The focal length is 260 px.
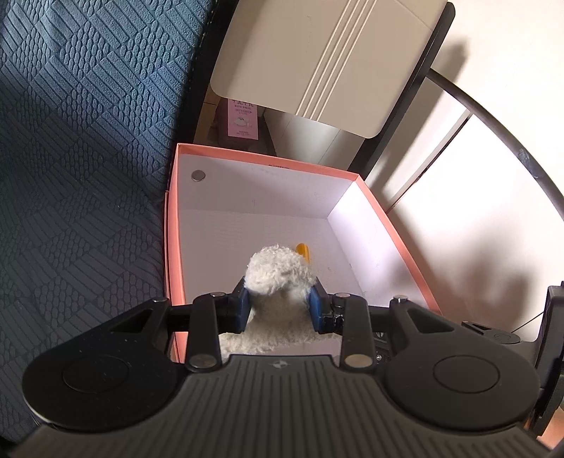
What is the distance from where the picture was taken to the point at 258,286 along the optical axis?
0.122 meters

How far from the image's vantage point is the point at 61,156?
11.08 inches

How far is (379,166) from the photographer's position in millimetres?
587

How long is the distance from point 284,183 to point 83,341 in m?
0.374

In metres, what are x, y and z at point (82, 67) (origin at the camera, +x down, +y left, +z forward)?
(-0.190, 0.246, 0.213)

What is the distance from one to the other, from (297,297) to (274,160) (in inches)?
10.90

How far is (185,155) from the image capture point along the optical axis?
0.318 m

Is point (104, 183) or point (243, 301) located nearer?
point (243, 301)

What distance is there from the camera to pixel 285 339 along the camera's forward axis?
0.124 m

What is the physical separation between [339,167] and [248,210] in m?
0.410

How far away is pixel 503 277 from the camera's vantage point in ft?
1.046

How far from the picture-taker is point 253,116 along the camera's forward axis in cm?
121.8

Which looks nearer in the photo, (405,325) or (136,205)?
(405,325)

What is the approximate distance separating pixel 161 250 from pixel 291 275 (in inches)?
10.28

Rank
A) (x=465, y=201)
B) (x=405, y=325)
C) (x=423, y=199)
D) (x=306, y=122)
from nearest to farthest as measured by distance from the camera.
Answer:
(x=405, y=325)
(x=465, y=201)
(x=423, y=199)
(x=306, y=122)

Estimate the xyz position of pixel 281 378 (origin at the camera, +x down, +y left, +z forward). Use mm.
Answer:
(37, 0, 55)

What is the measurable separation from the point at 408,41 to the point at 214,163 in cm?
35.6

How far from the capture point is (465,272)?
388 mm

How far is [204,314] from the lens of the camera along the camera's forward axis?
84mm

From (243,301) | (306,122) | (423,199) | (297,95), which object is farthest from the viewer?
(306,122)

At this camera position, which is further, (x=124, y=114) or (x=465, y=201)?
(x=465, y=201)

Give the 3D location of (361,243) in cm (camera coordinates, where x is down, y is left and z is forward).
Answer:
(3.7, -13.5, 43.4)

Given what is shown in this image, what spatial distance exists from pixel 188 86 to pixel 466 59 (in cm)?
55.2
